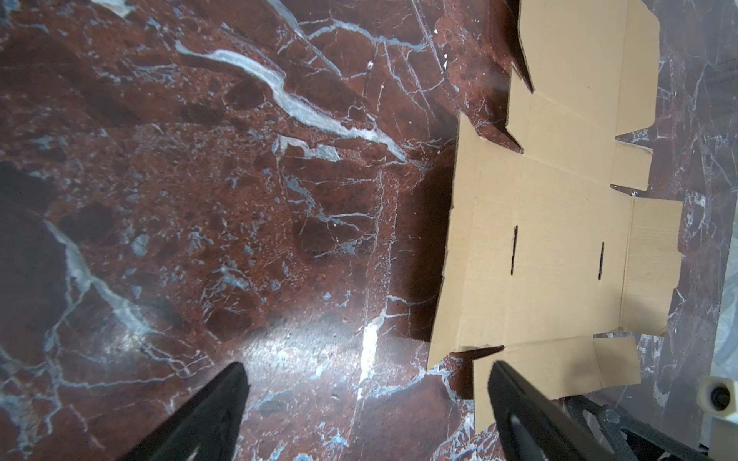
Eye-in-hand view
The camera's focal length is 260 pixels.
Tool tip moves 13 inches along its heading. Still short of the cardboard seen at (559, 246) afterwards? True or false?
False
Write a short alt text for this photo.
An unfolded piece of cardboard lies on a dark reddish-brown marbled surface, with dark gripper fingers at the bottom edge.
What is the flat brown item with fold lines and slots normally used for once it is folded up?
Holding or packaging things
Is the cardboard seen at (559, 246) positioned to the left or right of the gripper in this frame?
Right
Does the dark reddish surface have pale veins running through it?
Yes, pale grey-white veins
